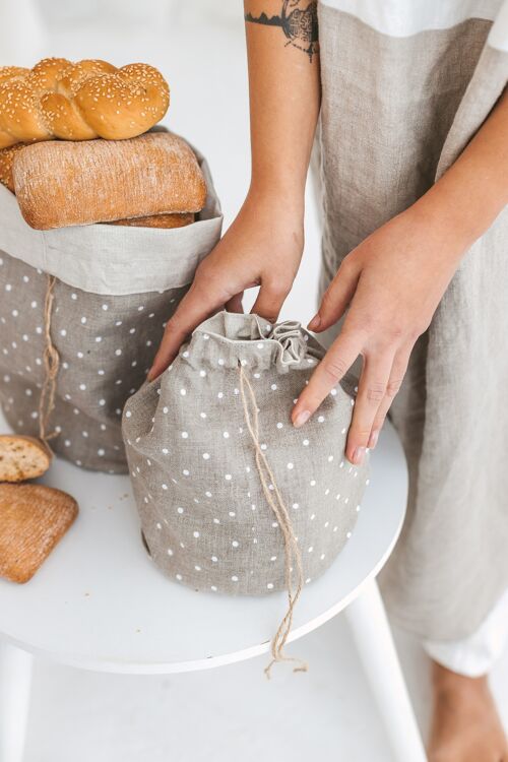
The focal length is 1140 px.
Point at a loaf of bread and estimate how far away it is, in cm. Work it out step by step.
Pixel: (107, 181)
Edge pixels: (15, 187), (202, 175)
Size in the image = sqrt((202 - 15)**2 + (187 - 175)**2) = 187 px
Real size ~ 14.2 cm
Distance = focal length * real size / size in the image = 1140 * 14.2 / 187 = 86.6 cm
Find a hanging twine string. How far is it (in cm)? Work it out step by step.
Pixel: (284, 529)
Edge pixels: (242, 368), (297, 670)
Size in the image = sqrt((297 - 242)**2 + (670 - 368)**2) = 307 px
Real size ~ 23.1 cm
Distance = focal length * real size / size in the image = 1140 * 23.1 / 307 = 85.8 cm
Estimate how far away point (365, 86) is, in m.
0.896
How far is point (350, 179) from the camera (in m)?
0.948
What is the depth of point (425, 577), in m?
1.198
